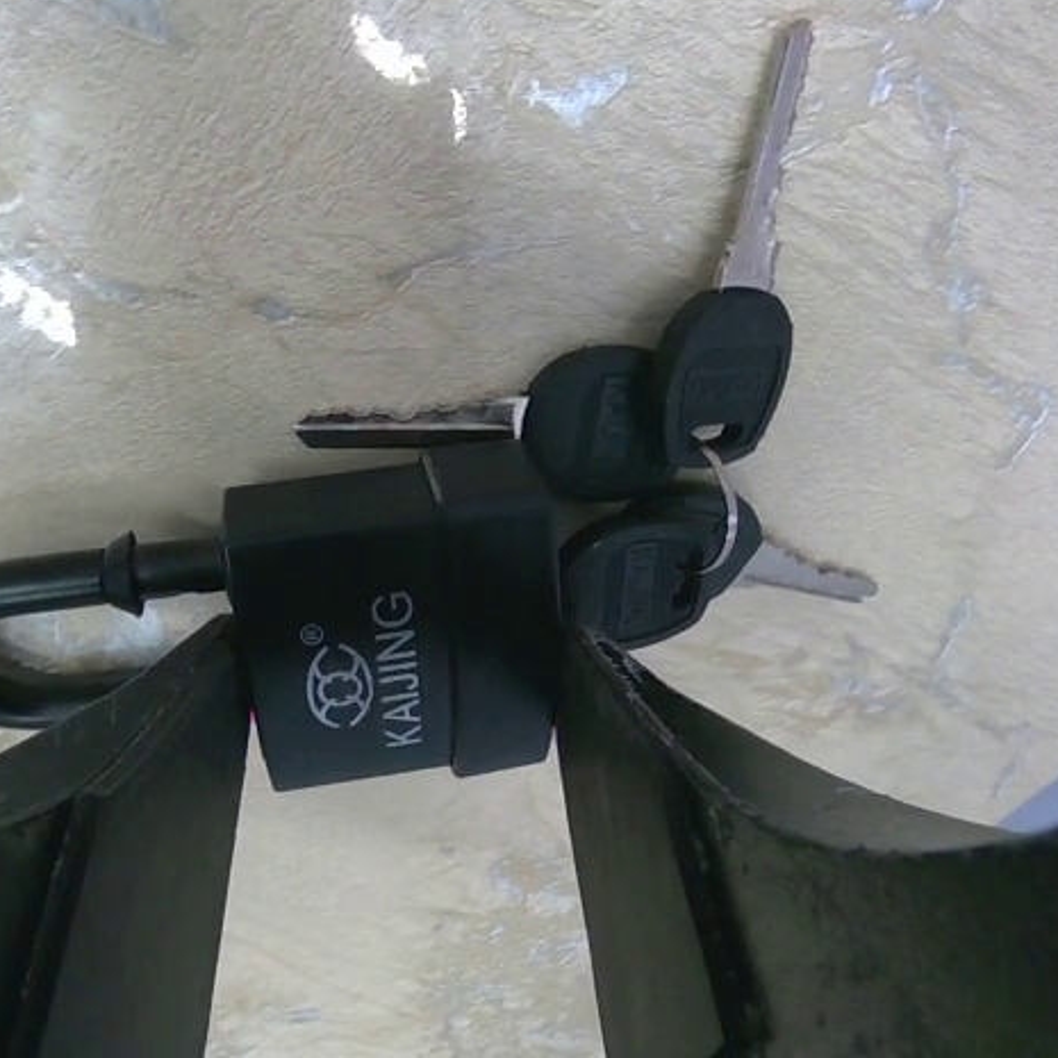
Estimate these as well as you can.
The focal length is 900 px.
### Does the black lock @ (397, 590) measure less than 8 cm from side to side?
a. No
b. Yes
b

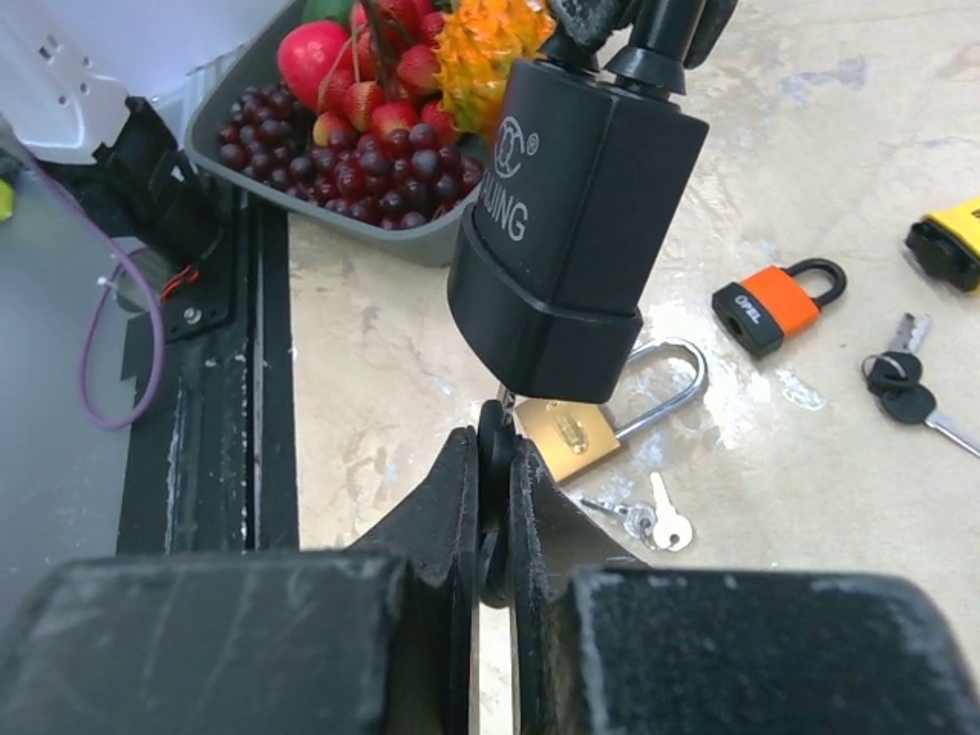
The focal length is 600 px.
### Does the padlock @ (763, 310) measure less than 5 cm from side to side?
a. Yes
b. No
a

